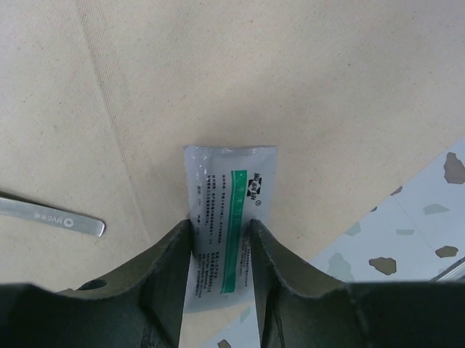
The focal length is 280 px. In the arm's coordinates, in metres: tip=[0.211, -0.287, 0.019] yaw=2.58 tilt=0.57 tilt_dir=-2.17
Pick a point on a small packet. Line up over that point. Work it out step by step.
Small packet: pixel (229, 180)
Spot straight below the gripper: (221, 223)
Gap right in the image ≈ 0.004 m
Gap up in the image ≈ 0.024 m
Image right, in the arm's axes = (cos(yaw), sin(yaw)) = (cos(2.58), sin(2.58)) = (-0.846, 0.533)
Image up, in the arm's axes = (-sin(yaw), cos(yaw)) = (-0.533, -0.846)
Move = gap right × image right + gap up × image up = 0.004 × (-0.846, 0.533) + 0.024 × (-0.533, -0.846) = (-0.016, -0.018) m
New position = tip + move = (0.211, -0.287) + (-0.016, -0.018) = (0.195, -0.305) m
Distance to move = √((-0.016)² + (-0.018)²) = 0.024 m
Lined up before moving (within 0.02 m)? 0.024 ≥ 0.02, so no
